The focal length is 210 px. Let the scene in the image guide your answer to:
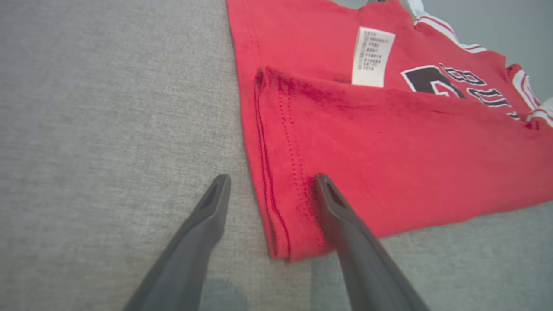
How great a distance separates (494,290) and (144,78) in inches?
8.81

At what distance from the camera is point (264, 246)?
89 mm

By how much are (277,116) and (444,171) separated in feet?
0.35

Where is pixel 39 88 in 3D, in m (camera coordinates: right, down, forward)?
(-0.111, -0.030, 0.095)

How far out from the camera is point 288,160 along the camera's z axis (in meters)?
0.10

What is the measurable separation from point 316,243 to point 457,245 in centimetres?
8.8

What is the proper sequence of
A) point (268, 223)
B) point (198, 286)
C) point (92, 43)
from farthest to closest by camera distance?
point (92, 43)
point (268, 223)
point (198, 286)

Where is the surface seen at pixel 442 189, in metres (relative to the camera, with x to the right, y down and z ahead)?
(0.095, 0.022, 0.119)

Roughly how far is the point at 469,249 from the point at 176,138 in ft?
0.56

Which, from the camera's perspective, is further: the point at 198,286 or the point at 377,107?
the point at 377,107

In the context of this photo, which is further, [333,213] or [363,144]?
[363,144]

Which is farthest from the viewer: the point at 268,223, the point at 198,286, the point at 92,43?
the point at 92,43

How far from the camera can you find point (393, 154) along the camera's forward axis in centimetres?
12.4

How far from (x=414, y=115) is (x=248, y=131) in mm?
113

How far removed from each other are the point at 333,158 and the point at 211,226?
0.07 metres

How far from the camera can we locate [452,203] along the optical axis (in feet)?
0.38

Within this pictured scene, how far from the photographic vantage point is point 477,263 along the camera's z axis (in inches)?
4.49

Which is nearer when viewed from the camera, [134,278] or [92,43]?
[134,278]

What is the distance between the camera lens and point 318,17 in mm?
201

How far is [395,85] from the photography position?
16.4cm

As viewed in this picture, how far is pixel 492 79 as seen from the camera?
256mm

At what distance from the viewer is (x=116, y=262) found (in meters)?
0.07

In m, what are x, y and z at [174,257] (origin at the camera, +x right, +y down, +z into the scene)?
(-0.030, 0.031, 0.063)
